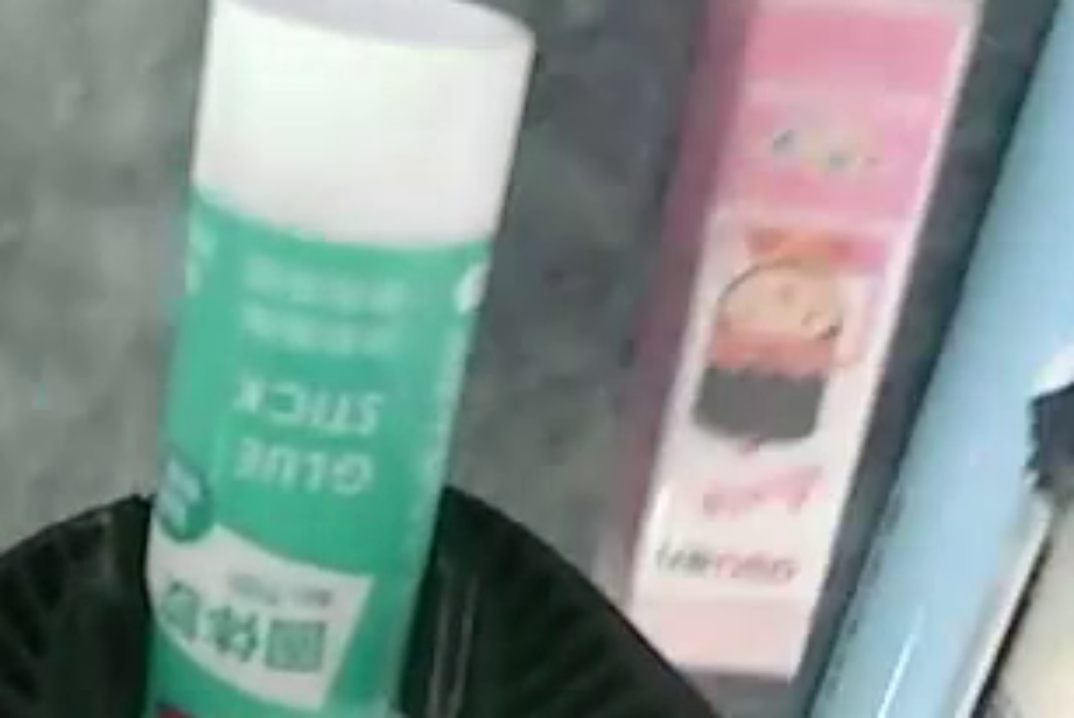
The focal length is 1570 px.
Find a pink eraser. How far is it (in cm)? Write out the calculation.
Location: (827, 78)
Opposite edges: (654, 291), (891, 339)
Apparent size = √((891 - 654)² + (339 - 291)²) = 242 px
Real size ≈ 1.9 cm
Depth = focal length · real size / apparent size = 1570 · 1.9 / 242 = 12.3 cm
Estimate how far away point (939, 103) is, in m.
0.116
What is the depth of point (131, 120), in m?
0.136
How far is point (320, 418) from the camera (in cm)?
11.0
